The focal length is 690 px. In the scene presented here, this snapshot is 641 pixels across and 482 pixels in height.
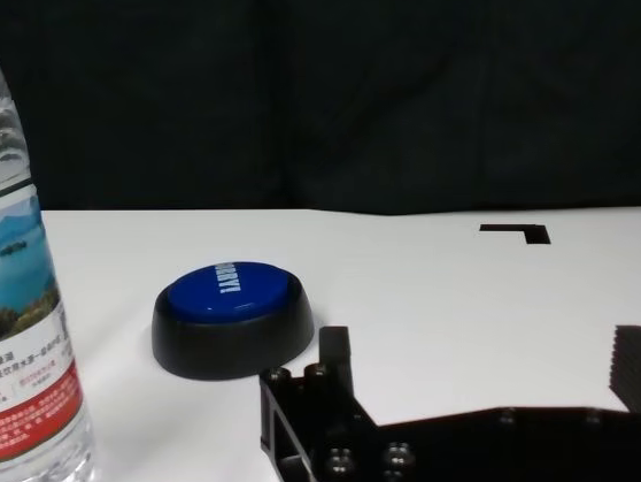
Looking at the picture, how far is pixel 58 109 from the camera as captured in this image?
1.958ft

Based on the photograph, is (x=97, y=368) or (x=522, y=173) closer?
(x=97, y=368)

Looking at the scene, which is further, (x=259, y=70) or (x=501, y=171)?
(x=259, y=70)

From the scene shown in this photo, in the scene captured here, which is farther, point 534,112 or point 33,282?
point 534,112

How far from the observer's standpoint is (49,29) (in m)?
0.56

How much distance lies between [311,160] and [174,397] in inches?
11.68

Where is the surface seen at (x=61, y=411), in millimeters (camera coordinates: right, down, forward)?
(-93, 61, 250)

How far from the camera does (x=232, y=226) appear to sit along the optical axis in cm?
57.3

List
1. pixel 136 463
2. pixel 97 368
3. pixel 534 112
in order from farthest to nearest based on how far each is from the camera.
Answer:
1. pixel 534 112
2. pixel 97 368
3. pixel 136 463

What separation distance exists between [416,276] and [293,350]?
124 mm

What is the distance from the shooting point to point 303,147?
58.6 cm

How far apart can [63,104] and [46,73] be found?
0.092 feet

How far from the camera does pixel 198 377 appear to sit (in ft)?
1.13

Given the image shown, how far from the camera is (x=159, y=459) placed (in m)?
0.29

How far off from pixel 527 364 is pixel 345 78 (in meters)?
0.29

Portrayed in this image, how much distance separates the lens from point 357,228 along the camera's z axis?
0.55 m

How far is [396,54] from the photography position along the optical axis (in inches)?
20.57

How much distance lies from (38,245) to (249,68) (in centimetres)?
36.7

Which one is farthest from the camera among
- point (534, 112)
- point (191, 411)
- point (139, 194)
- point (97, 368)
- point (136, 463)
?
point (139, 194)

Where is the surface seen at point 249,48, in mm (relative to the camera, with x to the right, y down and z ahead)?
(-57, -156, 564)

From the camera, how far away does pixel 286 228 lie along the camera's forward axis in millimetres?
557

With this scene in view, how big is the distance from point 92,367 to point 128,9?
0.31m

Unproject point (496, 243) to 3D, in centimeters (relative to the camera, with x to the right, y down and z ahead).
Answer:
(12.5, 0.2, 49.5)
